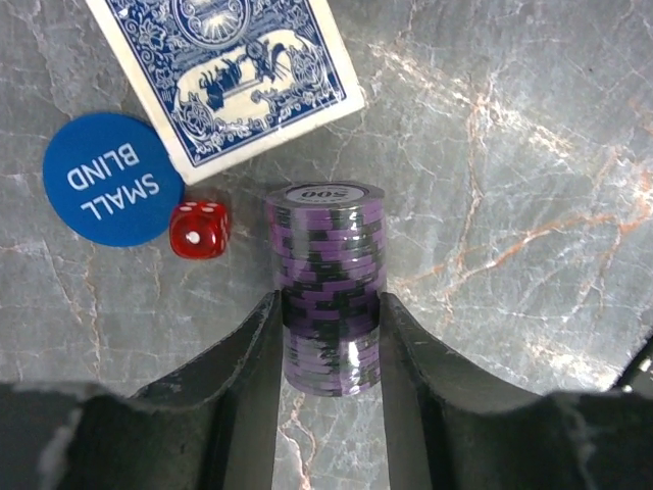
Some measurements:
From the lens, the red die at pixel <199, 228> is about 154 mm away.
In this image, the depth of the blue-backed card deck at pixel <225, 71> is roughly 136 mm.
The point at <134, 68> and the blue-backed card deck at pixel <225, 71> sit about 28 mm from each other.
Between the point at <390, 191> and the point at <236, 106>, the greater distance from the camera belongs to the point at <390, 191>.
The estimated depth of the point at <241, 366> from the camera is 85 mm.
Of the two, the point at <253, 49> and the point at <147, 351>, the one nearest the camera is the point at <253, 49>.
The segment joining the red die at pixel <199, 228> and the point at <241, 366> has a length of 79 mm.
